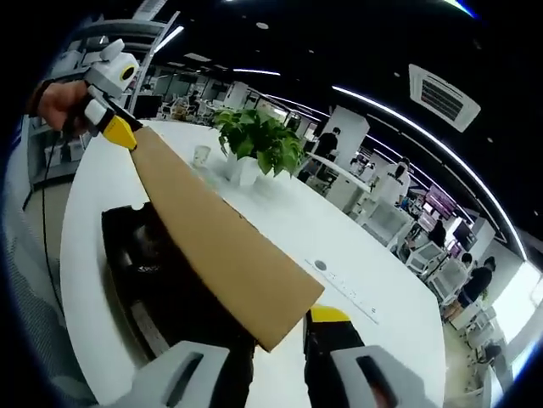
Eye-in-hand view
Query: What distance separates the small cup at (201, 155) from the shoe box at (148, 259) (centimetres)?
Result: Around 56.0 centimeters, point to point.
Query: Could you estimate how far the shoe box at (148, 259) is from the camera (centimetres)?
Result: 20.7 centimeters or so.
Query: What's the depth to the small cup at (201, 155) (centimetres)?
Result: Somewhere near 65.1 centimeters.
